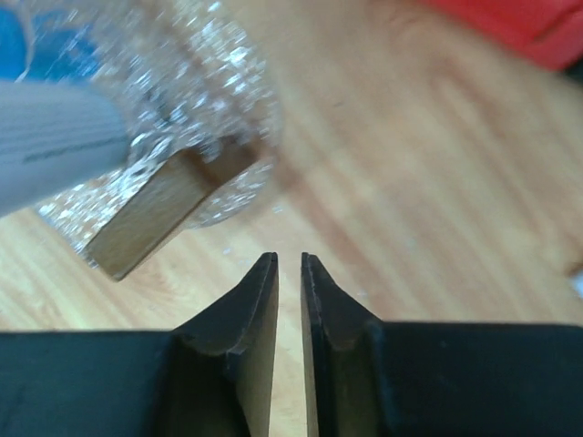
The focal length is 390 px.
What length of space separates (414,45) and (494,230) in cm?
10.4

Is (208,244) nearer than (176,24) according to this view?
No

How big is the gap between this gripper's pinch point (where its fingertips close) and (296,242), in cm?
7.4

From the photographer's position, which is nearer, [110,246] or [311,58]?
[110,246]

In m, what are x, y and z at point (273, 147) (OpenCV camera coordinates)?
(-0.010, -0.038, 0.208)

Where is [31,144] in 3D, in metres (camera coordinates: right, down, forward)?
(-0.069, -0.020, 0.102)

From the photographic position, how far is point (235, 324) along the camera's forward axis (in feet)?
0.27

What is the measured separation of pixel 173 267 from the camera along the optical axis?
23.7 cm

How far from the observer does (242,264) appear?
0.23 metres

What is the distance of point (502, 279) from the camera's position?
0.702 feet

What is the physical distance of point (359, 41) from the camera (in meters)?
0.19

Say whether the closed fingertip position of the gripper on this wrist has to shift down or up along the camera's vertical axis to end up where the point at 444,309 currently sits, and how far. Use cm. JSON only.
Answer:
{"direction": "down", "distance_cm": 3.5}

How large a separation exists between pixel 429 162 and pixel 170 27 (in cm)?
14.9

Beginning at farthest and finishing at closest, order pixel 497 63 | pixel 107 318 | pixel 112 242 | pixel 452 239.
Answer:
pixel 107 318 → pixel 452 239 → pixel 497 63 → pixel 112 242

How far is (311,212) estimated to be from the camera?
217mm

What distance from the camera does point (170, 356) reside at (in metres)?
0.03

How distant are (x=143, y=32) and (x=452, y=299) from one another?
8.64 inches

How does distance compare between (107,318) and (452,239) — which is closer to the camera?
(452,239)

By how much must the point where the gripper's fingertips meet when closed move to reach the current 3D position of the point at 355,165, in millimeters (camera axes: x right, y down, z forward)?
(41, -45, 57)

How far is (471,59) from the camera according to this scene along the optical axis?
18.6cm

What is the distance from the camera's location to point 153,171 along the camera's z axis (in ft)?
0.47

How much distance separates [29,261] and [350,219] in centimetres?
20.5

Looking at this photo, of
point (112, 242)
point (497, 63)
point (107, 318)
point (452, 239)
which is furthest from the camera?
point (107, 318)

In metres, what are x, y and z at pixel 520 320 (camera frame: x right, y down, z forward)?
(0.129, 0.057, 0.219)

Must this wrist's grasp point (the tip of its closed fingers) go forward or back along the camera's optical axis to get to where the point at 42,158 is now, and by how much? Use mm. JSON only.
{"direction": "back", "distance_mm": 45}

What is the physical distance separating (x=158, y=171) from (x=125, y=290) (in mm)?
141

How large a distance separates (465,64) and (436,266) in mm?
105
